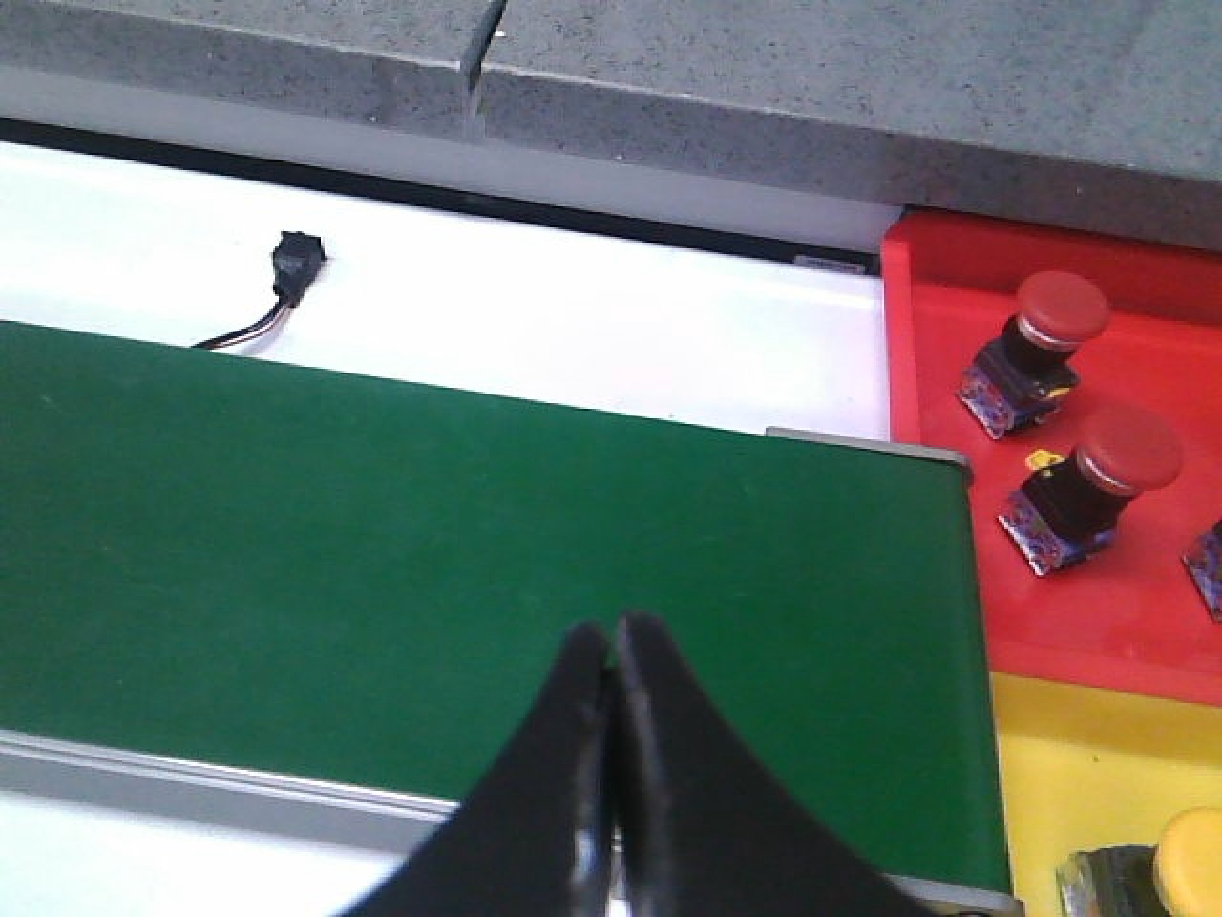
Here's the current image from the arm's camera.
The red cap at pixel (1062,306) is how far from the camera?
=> Around 39.2 centimeters
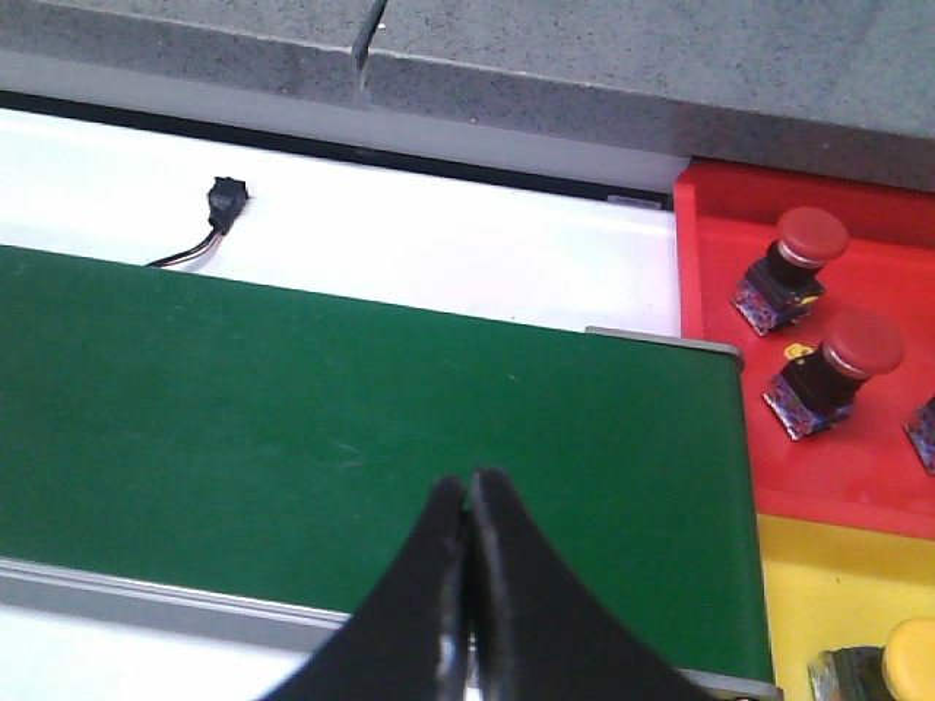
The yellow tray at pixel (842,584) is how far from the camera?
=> Around 35.6 centimeters
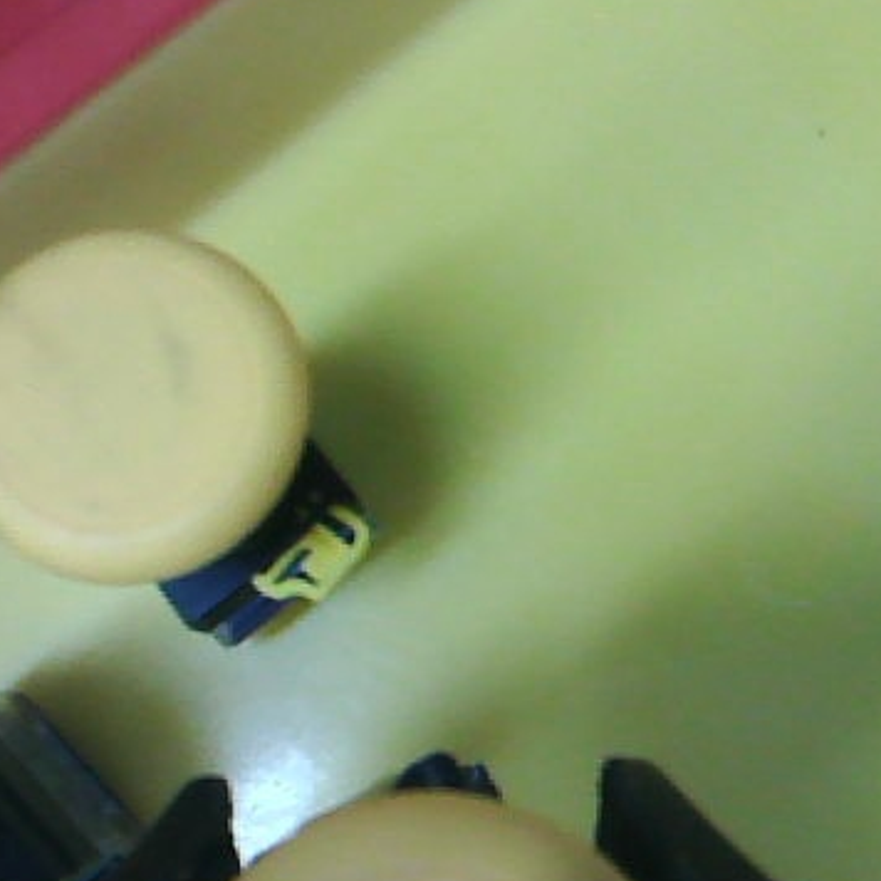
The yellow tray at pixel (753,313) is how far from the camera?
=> Around 20.0 centimeters
